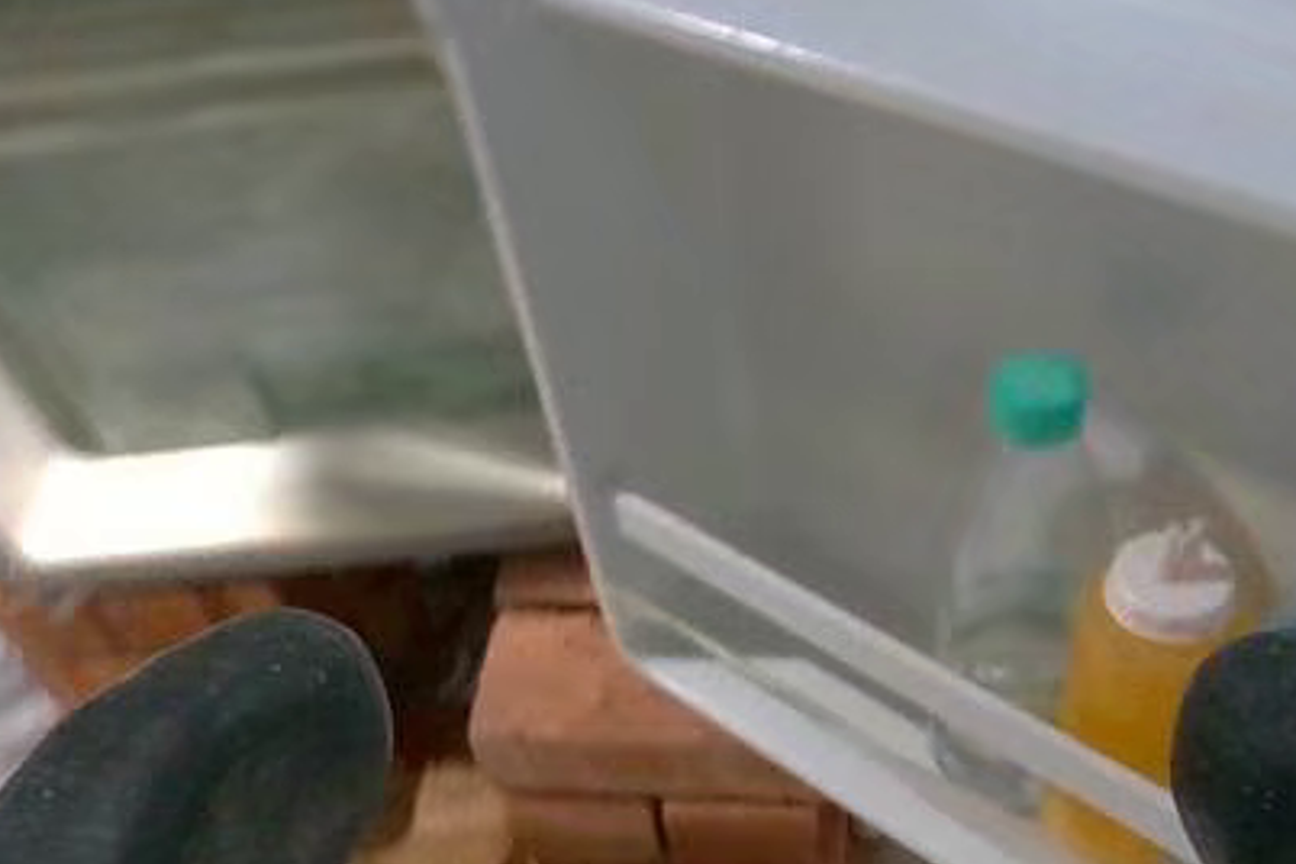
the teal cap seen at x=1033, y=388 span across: 1.1 inches
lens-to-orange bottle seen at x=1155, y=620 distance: 15.4 inches
